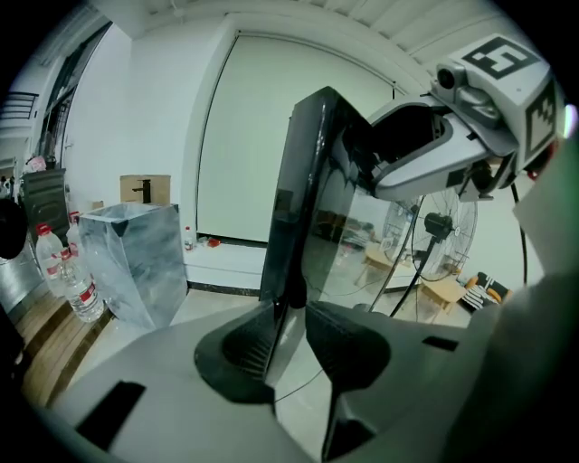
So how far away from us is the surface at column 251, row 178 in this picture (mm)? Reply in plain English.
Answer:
The surface at column 251, row 178 is at a depth of 1062 mm.
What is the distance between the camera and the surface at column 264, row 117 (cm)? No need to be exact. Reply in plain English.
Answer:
The surface at column 264, row 117 is at a depth of 91 cm.
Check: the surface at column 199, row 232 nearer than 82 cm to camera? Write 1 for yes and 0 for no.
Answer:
0
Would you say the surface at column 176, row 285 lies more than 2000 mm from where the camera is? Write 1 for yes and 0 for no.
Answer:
0
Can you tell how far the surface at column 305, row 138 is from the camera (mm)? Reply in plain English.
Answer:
Looking through the camera, the surface at column 305, row 138 is about 77 mm away.
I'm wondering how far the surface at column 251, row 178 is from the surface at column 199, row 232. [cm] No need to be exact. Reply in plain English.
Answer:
The real-world distance between the surface at column 199, row 232 and the surface at column 251, row 178 is approximately 68 cm.
